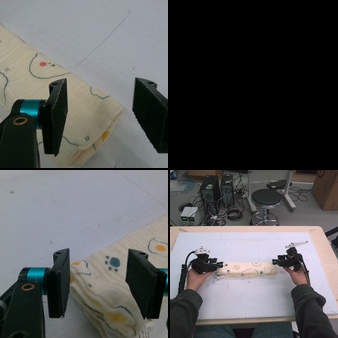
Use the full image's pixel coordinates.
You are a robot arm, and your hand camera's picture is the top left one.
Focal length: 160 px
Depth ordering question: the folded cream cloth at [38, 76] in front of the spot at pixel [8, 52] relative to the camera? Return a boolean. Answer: true
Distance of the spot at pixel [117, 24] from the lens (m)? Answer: ~0.218 metres
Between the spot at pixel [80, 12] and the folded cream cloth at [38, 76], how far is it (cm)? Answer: ~13.8 centimetres
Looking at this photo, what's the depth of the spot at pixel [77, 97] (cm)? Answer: ~14.7 centimetres
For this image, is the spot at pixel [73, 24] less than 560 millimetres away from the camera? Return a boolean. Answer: true
